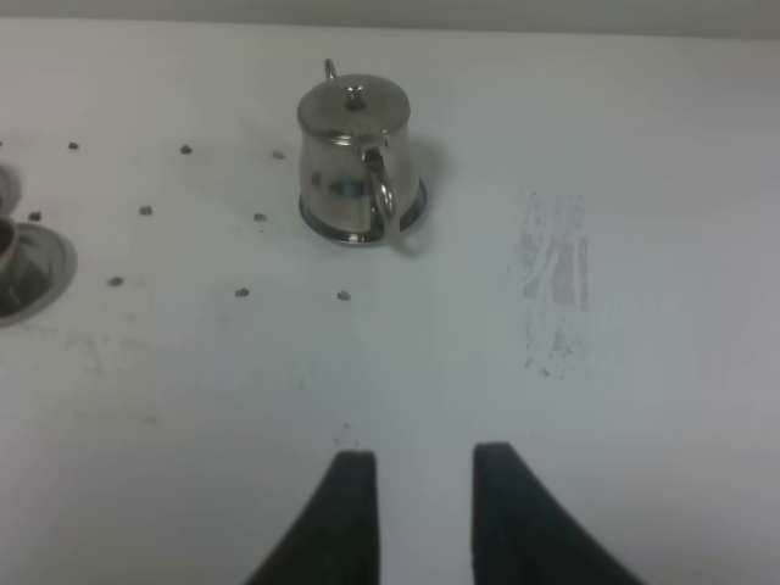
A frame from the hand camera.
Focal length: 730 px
Teleop here, how wide is the knobbed lid at [350, 109] so I can set the jaws? 2.6 in.
